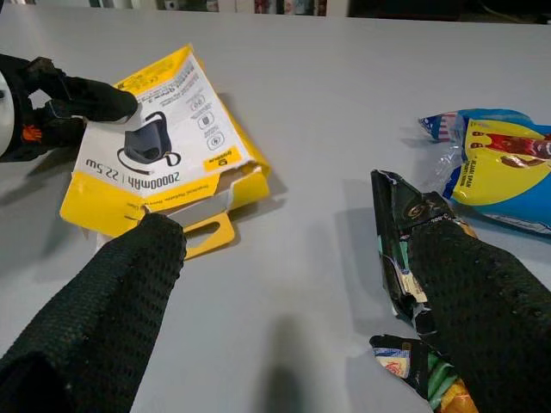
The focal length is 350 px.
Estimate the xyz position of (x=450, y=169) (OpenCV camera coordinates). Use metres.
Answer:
(0.105, -0.020, 0.207)

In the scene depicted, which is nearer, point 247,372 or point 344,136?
point 247,372

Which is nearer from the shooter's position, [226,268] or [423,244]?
[423,244]

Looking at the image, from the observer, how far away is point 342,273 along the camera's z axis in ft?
0.599

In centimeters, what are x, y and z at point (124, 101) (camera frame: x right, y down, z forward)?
(-12.0, -8.0, 27.3)

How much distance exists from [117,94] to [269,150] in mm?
125

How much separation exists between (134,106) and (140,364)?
25.4 cm

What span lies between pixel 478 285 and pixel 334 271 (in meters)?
0.114

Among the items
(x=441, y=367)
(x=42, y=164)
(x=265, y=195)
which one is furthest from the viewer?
(x=42, y=164)

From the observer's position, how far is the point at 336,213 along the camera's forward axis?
0.218 metres

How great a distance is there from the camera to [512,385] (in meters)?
0.063

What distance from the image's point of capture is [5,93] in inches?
7.88

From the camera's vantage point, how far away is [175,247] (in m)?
0.090

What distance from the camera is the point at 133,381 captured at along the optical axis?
0.071 meters

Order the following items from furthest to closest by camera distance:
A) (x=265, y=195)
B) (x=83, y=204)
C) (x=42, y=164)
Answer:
1. (x=42, y=164)
2. (x=265, y=195)
3. (x=83, y=204)

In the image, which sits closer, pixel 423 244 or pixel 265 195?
pixel 423 244

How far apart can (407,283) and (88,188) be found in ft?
0.574

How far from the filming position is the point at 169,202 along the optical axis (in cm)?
20.0

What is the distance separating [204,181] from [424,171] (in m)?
0.159

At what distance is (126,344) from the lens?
67mm

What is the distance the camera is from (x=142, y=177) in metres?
0.223

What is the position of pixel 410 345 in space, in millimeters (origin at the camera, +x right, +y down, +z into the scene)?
(51, 55, 131)

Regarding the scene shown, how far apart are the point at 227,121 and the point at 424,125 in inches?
6.33
